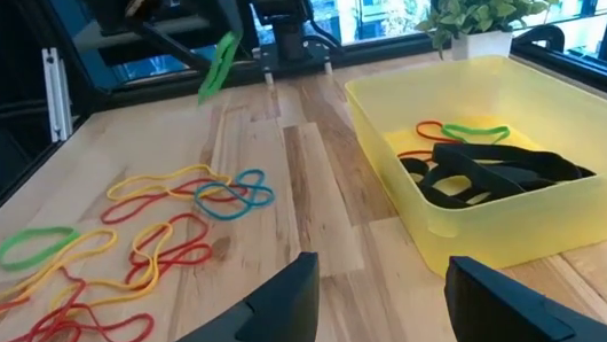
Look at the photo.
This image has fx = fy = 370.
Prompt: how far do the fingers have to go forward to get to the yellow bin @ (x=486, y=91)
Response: approx. 0.360 m

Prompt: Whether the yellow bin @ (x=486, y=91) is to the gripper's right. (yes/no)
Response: yes

